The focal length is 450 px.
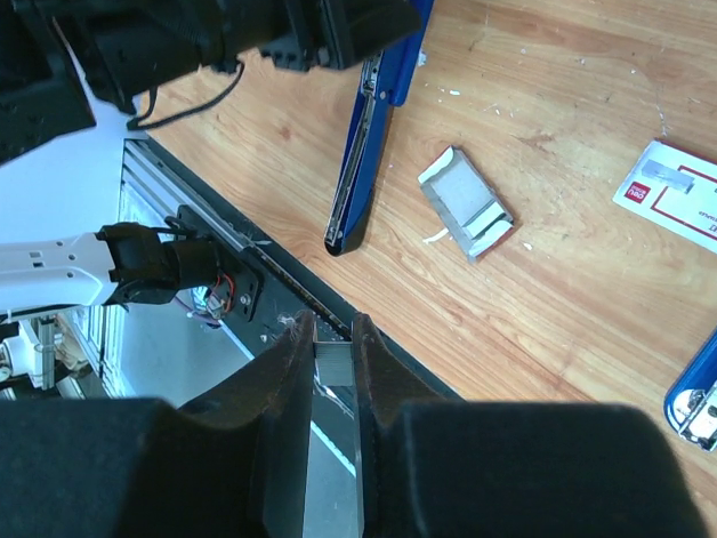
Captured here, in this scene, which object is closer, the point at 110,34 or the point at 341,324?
the point at 110,34

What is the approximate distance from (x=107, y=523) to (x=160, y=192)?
0.71 metres

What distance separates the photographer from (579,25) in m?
0.27

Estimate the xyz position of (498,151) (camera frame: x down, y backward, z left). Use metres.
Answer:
(-0.084, -0.316, -0.099)

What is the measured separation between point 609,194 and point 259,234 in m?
0.39

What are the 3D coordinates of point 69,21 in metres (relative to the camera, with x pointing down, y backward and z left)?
(-0.118, -0.206, 0.137)

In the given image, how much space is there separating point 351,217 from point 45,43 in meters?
0.24

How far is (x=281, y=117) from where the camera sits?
463 millimetres

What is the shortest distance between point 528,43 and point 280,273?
1.127 ft

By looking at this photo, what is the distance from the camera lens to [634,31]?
0.25m

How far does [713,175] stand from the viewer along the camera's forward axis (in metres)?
0.23

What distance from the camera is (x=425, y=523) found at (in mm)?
30

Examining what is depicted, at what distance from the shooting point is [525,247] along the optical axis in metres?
0.31

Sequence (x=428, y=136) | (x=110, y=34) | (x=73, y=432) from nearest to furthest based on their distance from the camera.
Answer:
(x=73, y=432), (x=110, y=34), (x=428, y=136)

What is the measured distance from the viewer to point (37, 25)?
196 millimetres

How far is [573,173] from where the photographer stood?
0.933ft

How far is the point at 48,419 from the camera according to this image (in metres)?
0.03

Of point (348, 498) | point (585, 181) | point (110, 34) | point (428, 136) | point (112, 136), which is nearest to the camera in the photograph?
point (110, 34)

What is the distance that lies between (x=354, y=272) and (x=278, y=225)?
0.395 ft

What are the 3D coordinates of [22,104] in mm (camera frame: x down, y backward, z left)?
(-80, -210, 163)

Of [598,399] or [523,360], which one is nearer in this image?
[598,399]

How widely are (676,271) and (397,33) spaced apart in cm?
23.0
